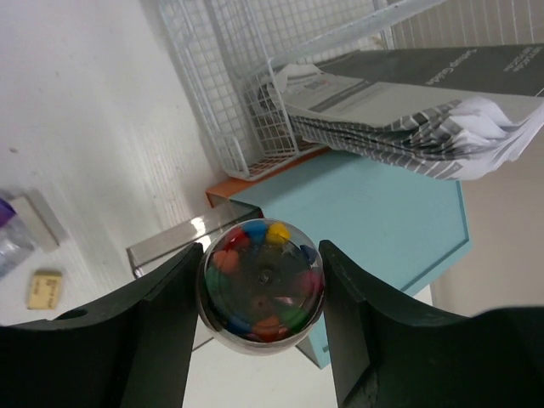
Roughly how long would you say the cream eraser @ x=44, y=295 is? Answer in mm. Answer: About 34 mm
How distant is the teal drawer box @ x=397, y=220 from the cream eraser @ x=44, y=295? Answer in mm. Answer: About 335 mm
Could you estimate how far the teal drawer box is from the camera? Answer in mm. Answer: About 322 mm
